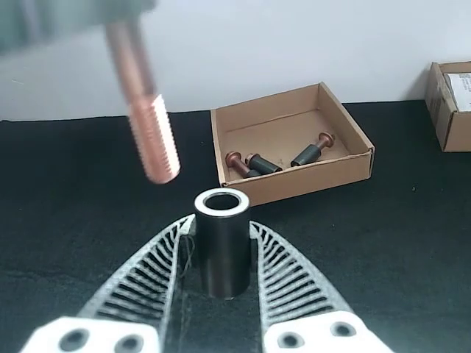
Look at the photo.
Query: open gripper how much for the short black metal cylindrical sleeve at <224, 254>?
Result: About 1.9 centimeters
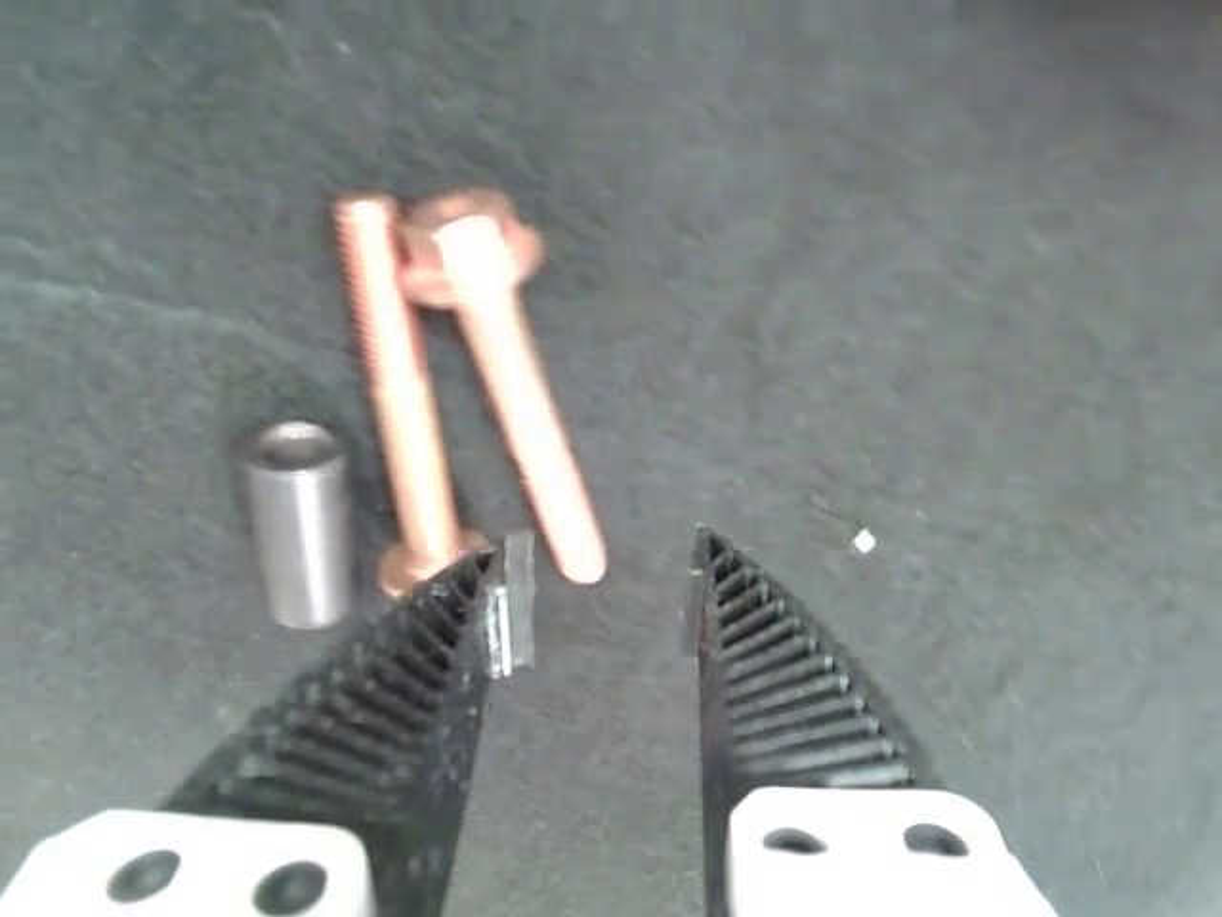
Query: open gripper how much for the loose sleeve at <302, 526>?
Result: About 1.8 centimeters
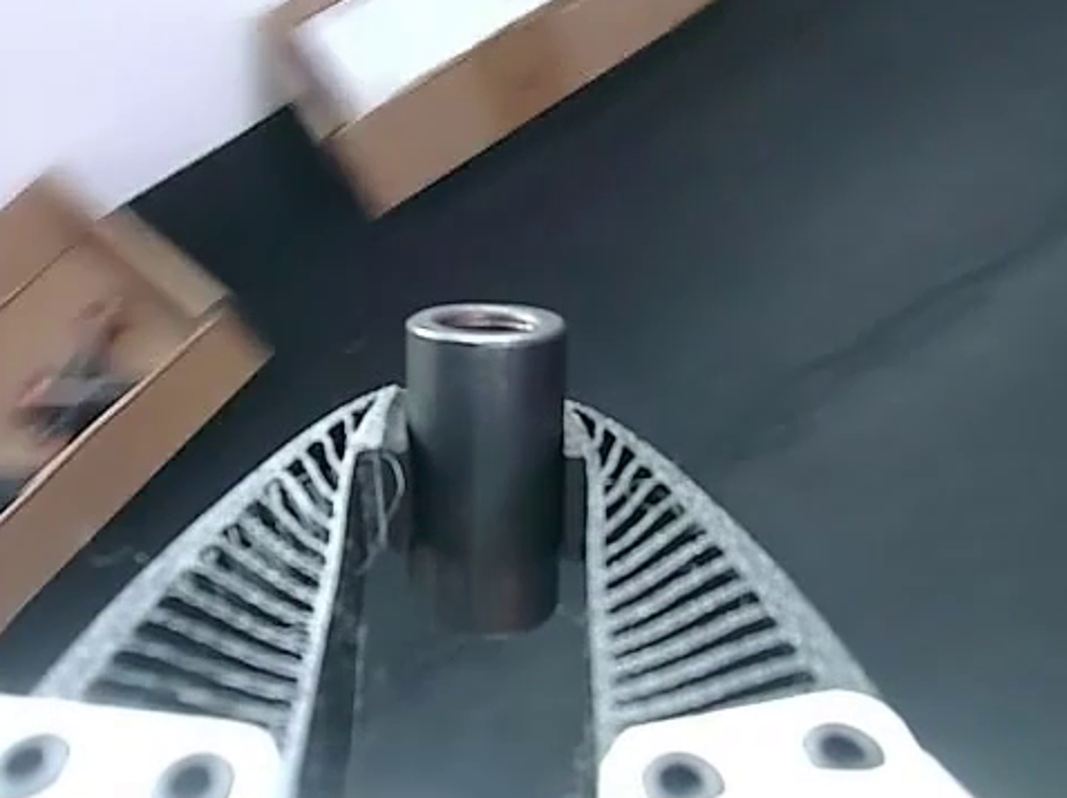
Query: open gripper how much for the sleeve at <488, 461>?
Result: About 1.8 centimeters
